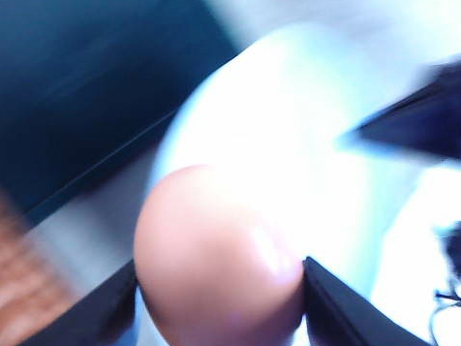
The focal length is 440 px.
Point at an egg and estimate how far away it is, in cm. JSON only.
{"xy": [219, 267], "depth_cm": 10.4}
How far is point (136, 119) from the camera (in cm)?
35.6
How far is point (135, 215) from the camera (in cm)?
33.7
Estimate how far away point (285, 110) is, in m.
0.29
